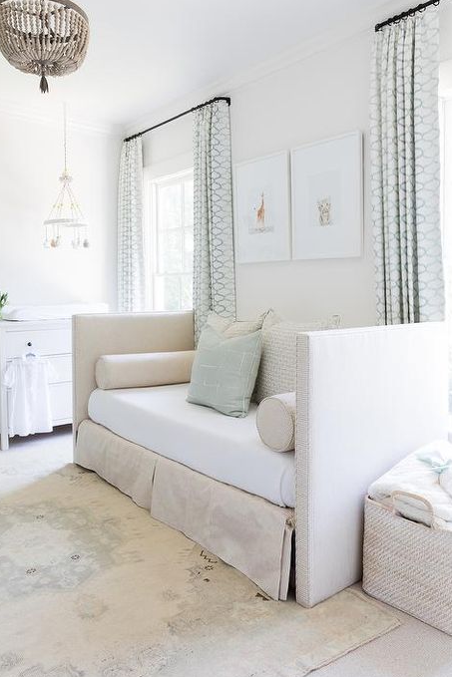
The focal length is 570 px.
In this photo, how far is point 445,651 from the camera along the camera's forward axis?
63.2 inches

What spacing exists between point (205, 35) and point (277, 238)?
120 cm

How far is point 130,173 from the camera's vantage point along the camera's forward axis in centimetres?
474

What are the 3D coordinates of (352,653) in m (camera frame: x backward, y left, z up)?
(-1.60, -0.36, -0.88)

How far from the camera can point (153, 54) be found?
11.1ft

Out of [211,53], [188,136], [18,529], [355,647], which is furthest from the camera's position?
[188,136]

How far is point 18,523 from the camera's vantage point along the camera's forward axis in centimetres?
248

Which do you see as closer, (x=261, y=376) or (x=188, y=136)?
(x=261, y=376)

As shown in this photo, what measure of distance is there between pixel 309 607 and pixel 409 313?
55.9 inches

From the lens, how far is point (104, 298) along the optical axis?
193 inches

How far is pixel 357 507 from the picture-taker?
6.43ft

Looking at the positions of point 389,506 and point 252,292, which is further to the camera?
point 252,292

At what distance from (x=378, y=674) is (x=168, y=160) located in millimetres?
3757

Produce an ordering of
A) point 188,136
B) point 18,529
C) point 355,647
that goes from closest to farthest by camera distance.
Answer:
point 355,647
point 18,529
point 188,136

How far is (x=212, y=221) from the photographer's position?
149 inches

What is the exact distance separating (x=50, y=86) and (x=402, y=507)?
3470 mm

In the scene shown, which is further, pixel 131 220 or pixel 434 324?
pixel 131 220

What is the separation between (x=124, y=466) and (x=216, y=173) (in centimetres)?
203

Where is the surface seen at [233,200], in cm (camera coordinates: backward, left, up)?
(-376, -5, 91)

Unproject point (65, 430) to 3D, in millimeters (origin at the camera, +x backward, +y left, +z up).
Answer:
(-4243, 1197, -684)

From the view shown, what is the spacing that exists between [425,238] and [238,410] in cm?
114

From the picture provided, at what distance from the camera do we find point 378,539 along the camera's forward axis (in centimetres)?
186

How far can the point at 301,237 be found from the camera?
329 cm
